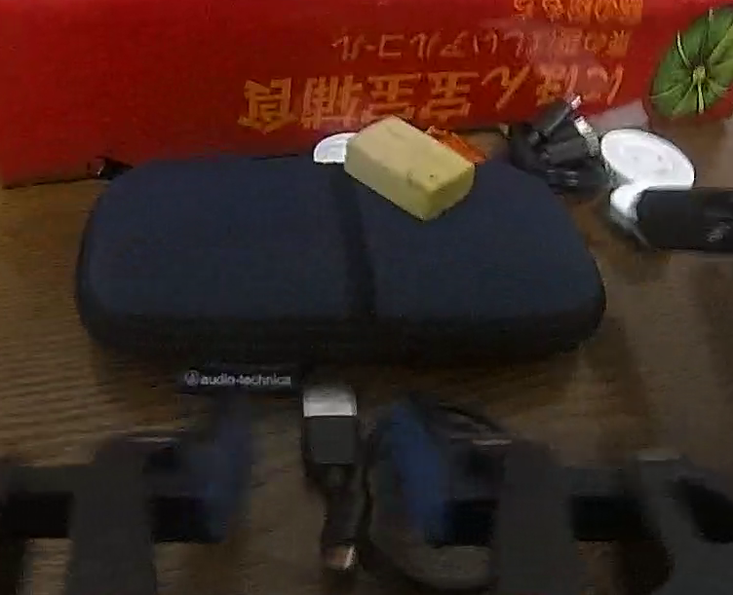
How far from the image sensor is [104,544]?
2.89 inches

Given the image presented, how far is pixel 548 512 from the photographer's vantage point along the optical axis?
3.27 inches

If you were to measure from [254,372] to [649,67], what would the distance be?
0.666 feet

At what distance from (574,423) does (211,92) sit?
0.147m

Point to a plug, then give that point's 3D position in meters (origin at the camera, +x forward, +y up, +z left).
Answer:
(330, 436), at (0.164, -0.032, 0.008)

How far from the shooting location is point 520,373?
193 mm

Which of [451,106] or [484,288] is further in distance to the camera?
[451,106]

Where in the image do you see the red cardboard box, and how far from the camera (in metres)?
[360, 66], 0.230 metres

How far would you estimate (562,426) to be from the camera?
18.2 cm

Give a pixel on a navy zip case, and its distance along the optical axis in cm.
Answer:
(340, 261), 18.0 cm

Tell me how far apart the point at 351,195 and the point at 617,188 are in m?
0.114

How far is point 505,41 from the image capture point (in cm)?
23.9

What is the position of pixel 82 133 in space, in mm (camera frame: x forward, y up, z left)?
(215, 51, 90)

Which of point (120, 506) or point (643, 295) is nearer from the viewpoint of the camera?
point (120, 506)

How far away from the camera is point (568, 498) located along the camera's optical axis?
93mm

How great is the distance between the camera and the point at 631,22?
0.816 feet

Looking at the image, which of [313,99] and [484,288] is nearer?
[484,288]

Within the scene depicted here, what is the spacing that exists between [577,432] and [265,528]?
0.082 m

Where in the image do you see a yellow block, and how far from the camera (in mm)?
(408,168), 192 mm

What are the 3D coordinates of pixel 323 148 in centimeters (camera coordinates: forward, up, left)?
(24.4, 5.1, 1.5)

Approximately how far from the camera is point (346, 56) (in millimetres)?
226
